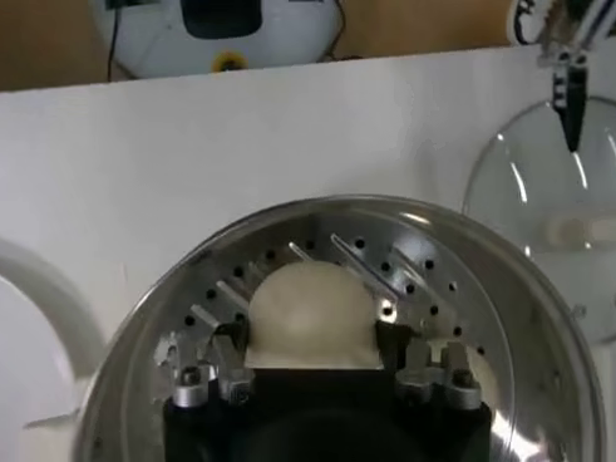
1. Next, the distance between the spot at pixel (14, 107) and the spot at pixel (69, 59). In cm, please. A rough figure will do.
84
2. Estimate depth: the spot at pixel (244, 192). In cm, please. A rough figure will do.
42
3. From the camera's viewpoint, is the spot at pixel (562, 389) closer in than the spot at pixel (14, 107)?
yes
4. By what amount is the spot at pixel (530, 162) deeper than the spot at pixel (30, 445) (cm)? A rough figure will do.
26
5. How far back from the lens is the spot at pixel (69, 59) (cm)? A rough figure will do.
106
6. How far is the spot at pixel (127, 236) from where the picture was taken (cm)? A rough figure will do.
40
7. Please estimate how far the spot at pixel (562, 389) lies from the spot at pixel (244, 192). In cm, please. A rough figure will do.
31
